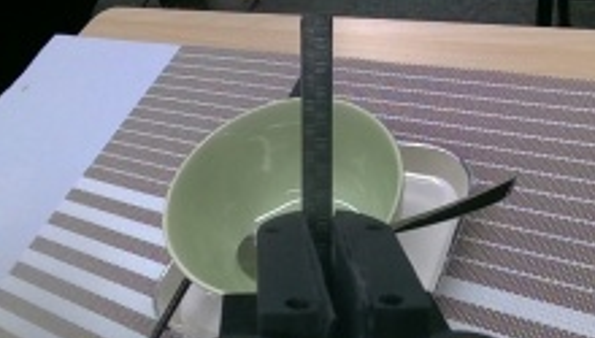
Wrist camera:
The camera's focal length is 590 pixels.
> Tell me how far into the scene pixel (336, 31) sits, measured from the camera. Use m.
The camera is 0.48 meters from pixel (336, 31).
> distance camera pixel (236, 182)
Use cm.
Around 33 centimeters.
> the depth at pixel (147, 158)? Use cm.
Roughly 43 centimeters.
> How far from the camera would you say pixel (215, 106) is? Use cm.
45 centimeters or so.
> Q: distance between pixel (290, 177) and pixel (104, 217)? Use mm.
They're about 148 millimeters apart.
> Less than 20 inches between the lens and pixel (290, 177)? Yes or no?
yes
